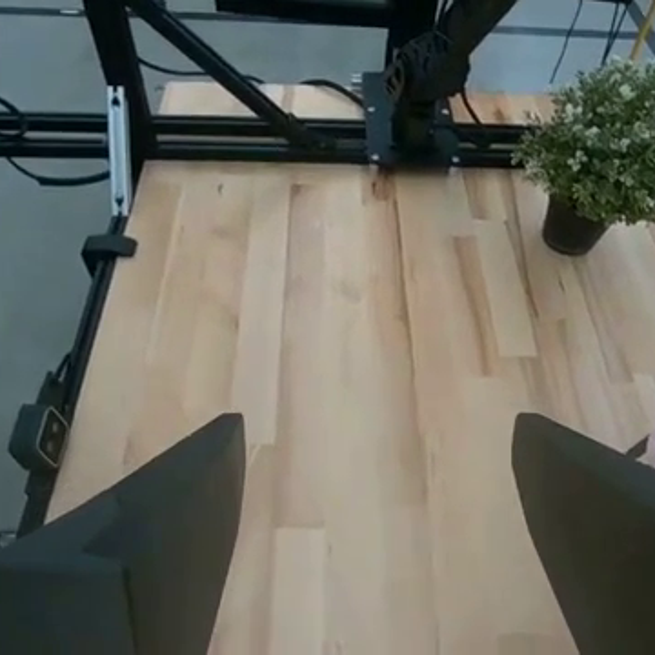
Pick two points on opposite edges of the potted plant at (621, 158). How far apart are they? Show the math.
Physical span ~ 15.9 cm
Opposite edges: (588, 74), (646, 221)
Span in pixels = sqrt((646 - 588)**2 + (221 - 74)**2) = 158 px
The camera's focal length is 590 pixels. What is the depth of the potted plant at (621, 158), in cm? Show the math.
Distance from the camera = focal length * physical span / span in pixels = 590 * 15.9 / 158 = 59.4 cm
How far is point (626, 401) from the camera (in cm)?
60.1
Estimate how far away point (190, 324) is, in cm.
64.1
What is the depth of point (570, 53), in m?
2.59
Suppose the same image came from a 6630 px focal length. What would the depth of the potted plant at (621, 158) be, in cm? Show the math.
Distance from the camera = focal length * physical span / span in pixels = 6630 * 15.9 / 158 = 667.2 cm
